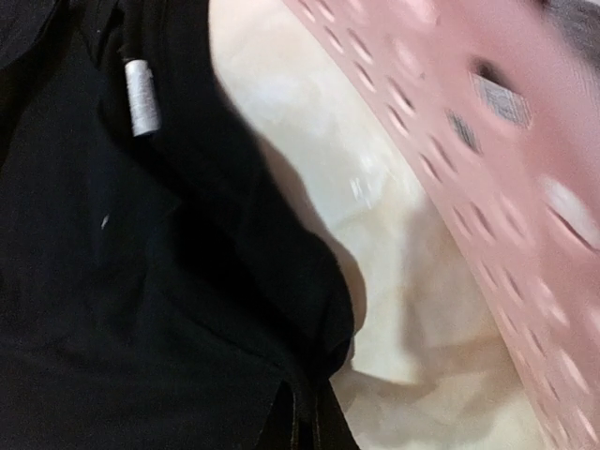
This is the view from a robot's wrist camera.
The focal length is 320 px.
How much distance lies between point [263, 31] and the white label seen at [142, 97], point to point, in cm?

5.5

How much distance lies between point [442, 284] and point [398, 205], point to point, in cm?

2.9

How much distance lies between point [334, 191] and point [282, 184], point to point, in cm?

1.7

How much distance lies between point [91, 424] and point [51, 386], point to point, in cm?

3.1

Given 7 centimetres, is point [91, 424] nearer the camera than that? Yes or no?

No.

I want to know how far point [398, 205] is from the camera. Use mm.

96

